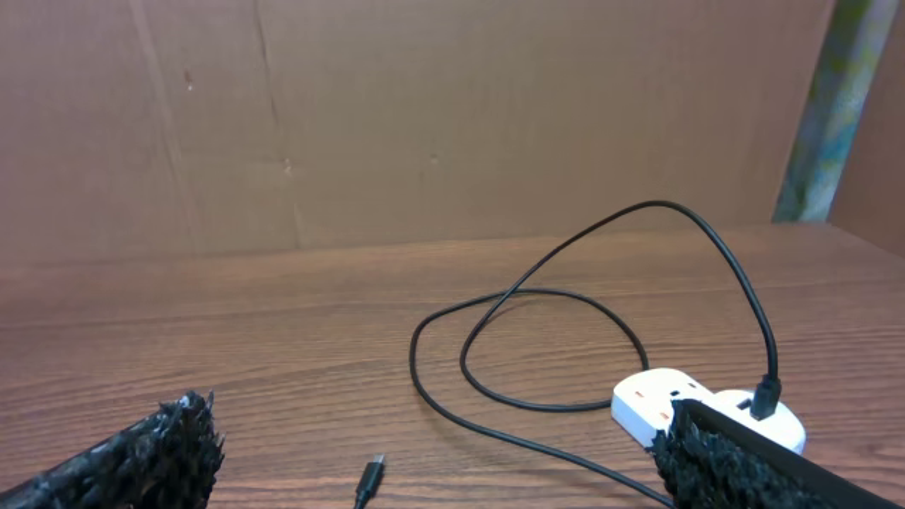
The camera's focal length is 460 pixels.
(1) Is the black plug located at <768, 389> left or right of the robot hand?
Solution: Right
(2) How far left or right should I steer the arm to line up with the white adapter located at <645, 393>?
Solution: Right: 13.9 cm
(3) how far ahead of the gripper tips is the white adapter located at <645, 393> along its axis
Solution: Around 18.3 cm
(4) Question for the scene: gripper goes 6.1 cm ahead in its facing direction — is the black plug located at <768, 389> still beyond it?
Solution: Yes
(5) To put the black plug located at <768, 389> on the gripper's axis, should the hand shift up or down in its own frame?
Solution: Down
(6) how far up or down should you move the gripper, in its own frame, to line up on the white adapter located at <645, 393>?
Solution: Down: 15.5 cm
